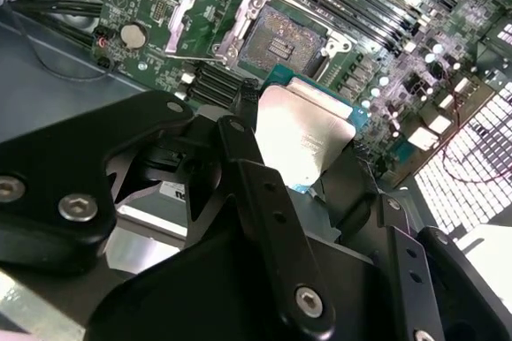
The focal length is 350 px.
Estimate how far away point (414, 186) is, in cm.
32.4
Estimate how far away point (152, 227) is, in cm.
21.2
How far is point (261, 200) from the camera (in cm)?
7.9
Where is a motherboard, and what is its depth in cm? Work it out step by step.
Pixel: (383, 23)
Opposite edges: (95, 60), (475, 60)
Size in the image = 475 - 95 = 380 px
Actual size ≈ 32.7 cm
Distance = focal length · actual size / size in the image = 350 · 32.7 / 380 = 30.1 cm
